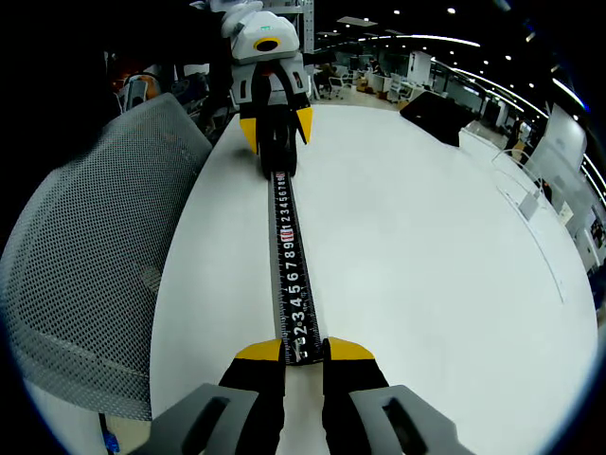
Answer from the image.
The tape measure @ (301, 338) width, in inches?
around 1.0 inches
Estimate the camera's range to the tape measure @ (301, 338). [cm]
around 11.7 centimetres
